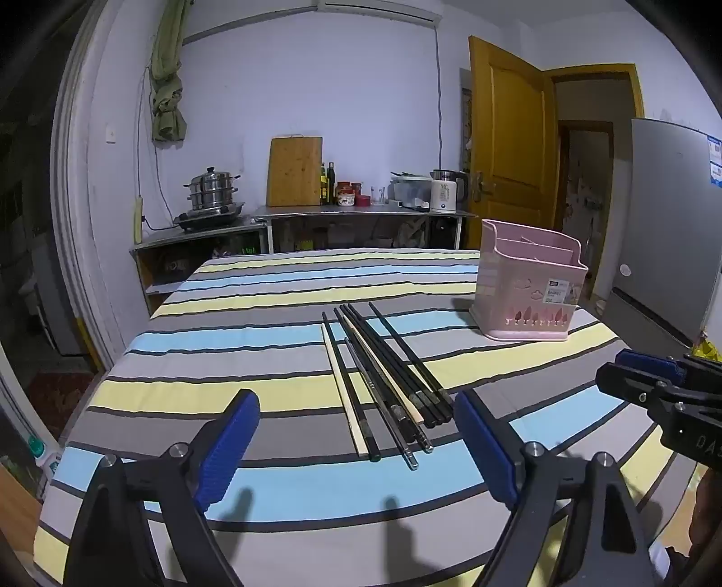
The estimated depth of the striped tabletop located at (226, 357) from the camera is 28.0 centimetres.
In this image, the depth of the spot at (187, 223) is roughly 108.3 centimetres.
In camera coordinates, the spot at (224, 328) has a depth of 33.5 centimetres.
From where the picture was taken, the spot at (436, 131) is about 150.7 centimetres away.
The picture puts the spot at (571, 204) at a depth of 257.6 centimetres.
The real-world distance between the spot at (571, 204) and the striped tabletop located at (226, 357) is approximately 399.7 centimetres.
